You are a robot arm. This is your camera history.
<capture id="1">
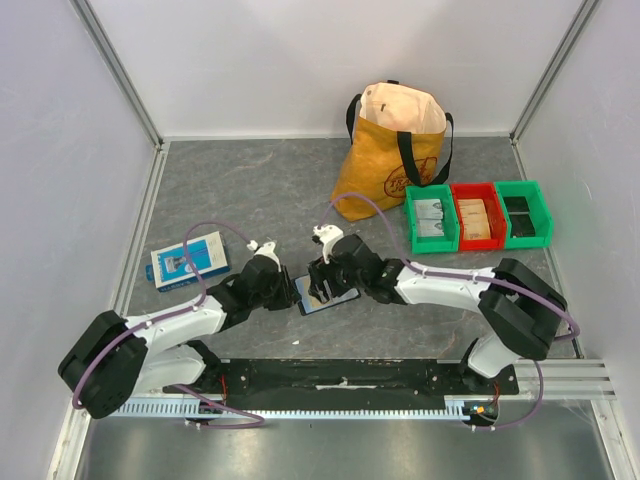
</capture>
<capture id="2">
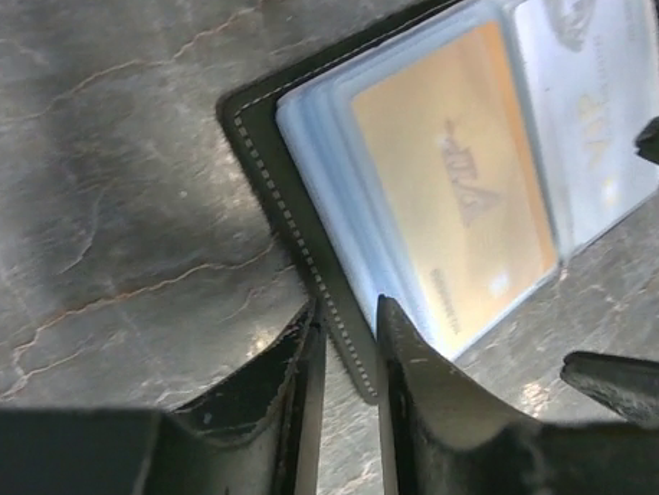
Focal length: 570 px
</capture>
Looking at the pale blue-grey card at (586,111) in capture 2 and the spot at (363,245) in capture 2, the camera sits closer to the spot at (363,245) in capture 2.
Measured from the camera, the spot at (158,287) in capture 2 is 14.2 centimetres away.
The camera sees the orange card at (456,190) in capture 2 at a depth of 16.3 centimetres.
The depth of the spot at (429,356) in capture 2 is 10.4 centimetres.
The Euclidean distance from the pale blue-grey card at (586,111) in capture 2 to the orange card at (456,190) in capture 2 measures 5.9 centimetres.
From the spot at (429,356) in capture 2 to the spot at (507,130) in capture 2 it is 9.1 centimetres.
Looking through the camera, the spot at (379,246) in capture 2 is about 15.8 centimetres away.
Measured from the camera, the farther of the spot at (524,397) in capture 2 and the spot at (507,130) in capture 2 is the spot at (524,397) in capture 2.
